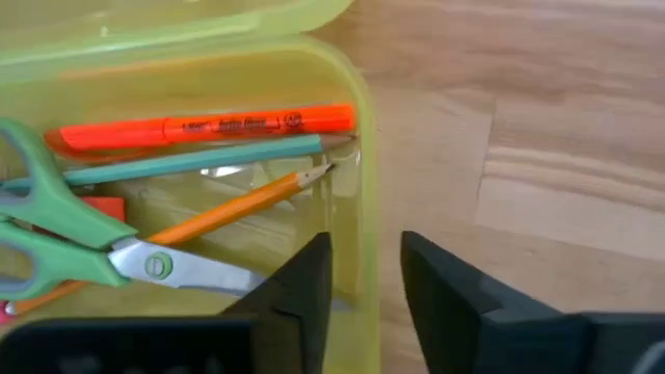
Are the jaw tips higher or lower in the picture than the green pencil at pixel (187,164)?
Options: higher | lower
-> lower
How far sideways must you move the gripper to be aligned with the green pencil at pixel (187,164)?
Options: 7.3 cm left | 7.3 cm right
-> 7.3 cm left
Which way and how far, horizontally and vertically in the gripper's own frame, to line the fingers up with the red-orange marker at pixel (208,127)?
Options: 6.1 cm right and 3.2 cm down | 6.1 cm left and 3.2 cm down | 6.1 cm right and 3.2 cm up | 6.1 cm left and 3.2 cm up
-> 6.1 cm left and 3.2 cm up
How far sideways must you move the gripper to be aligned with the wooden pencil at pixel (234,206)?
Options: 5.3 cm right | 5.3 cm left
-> 5.3 cm left
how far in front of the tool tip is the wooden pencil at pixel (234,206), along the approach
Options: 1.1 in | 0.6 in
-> 1.1 in
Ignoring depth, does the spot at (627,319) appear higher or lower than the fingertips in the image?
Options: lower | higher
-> lower
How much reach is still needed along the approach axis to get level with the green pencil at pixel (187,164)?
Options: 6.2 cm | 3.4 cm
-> 3.4 cm
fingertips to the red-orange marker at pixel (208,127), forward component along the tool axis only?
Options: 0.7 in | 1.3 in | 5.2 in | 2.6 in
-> 1.3 in
